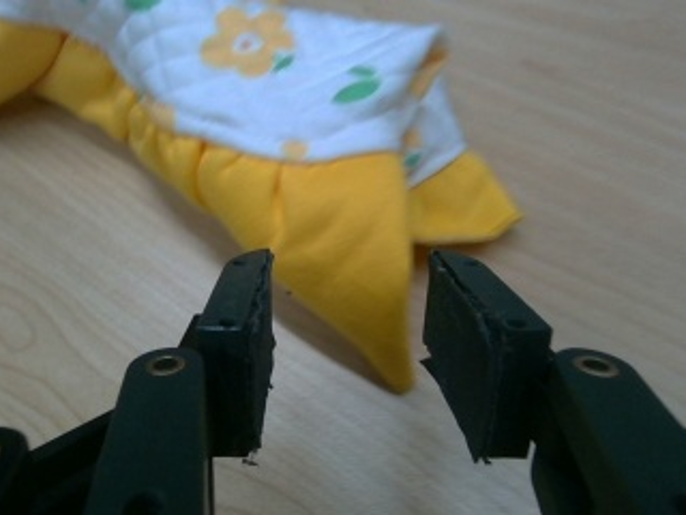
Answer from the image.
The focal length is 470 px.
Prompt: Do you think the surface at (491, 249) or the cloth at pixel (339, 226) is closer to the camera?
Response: The cloth at pixel (339, 226), I think.

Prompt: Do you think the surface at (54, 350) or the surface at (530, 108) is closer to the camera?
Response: The surface at (54, 350), I think.

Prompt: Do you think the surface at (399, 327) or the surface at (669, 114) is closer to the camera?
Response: The surface at (399, 327), I think.

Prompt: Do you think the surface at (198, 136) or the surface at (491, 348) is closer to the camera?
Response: The surface at (491, 348), I think.

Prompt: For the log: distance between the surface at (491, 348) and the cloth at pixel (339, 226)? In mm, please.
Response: About 50 millimeters.

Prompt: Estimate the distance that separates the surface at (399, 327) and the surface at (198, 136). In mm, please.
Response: About 94 millimeters apart.

